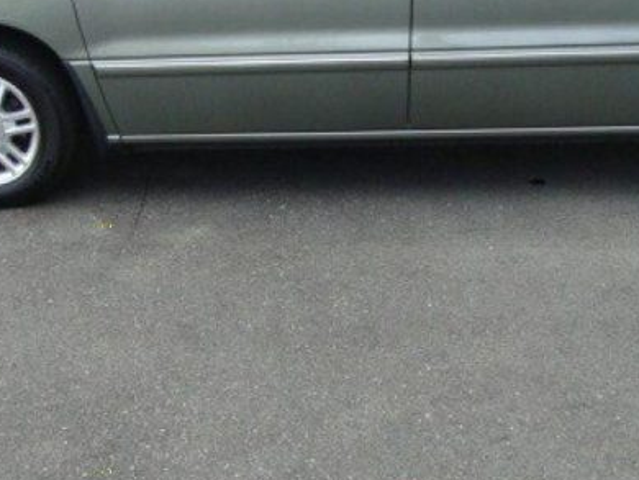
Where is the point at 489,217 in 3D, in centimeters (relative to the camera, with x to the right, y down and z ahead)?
(71, -9, 492)

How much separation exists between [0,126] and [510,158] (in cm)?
233

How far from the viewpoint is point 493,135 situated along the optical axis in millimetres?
4970

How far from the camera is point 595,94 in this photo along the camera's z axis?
191 inches

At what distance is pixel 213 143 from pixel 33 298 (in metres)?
1.10

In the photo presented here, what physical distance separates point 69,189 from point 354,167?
1.29m

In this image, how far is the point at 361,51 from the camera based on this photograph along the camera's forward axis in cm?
478

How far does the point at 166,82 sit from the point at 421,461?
2250mm

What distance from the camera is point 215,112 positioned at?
16.2ft

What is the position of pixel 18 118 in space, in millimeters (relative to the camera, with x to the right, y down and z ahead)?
(-1245, -509, 5018)

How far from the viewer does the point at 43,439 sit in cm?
343

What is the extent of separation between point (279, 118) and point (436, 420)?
1.89 meters

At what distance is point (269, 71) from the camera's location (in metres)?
4.83

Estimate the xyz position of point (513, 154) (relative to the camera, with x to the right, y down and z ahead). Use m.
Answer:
(0.95, -0.41, 5.71)

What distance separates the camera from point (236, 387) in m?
3.65

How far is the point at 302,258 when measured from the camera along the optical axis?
15.0 feet

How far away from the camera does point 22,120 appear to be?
5030 mm

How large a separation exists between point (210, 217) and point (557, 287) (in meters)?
1.55
